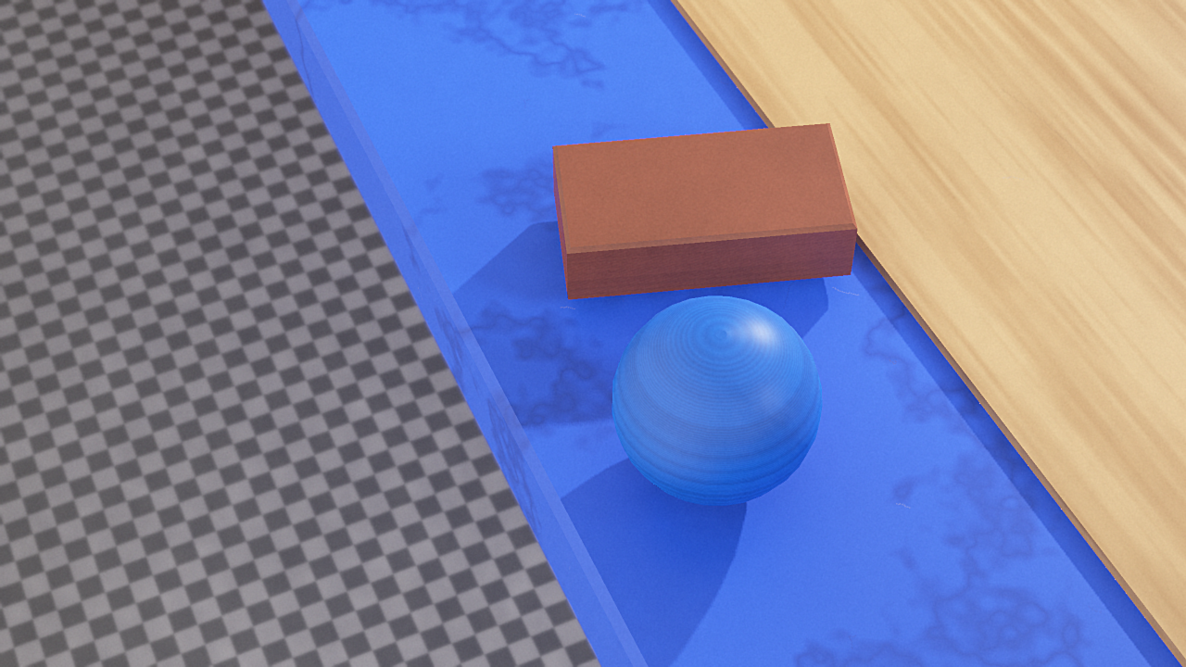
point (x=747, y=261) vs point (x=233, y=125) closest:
point (x=747, y=261)
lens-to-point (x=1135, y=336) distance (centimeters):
40
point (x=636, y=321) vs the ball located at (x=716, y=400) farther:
point (x=636, y=321)
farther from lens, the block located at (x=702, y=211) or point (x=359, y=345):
point (x=359, y=345)
